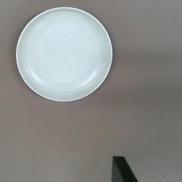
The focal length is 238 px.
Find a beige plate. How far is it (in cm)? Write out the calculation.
Position in the image: (64, 53)
Endpoints: (16, 54), (112, 54)
Apparent size = 112 − 16 = 96 px
Actual size ≈ 19.9 cm
Depth = focal length × actual size / apparent size = 238 × 19.9 / 96 = 49.3 cm
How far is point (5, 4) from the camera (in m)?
0.478
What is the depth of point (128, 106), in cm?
54.6
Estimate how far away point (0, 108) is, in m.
0.544
